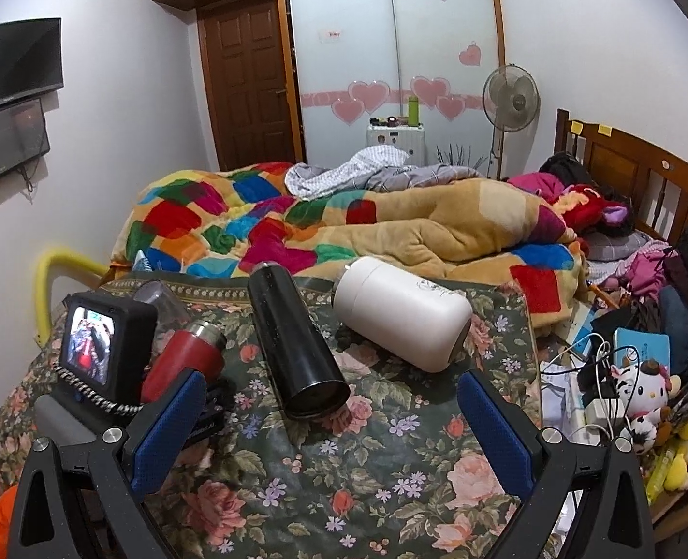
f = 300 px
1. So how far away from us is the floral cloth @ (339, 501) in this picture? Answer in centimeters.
The camera is 19.5 cm from the floral cloth @ (339, 501).
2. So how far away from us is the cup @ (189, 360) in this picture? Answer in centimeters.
The camera is 22.7 cm from the cup @ (189, 360).
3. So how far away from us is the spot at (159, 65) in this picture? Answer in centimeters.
The camera is 151.1 cm from the spot at (159, 65).
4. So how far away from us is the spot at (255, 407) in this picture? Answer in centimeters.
The camera is 27.0 cm from the spot at (255, 407).
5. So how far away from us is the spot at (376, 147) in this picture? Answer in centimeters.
The camera is 104.2 cm from the spot at (376, 147).
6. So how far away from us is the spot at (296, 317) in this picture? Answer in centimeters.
The camera is 29.1 cm from the spot at (296, 317).
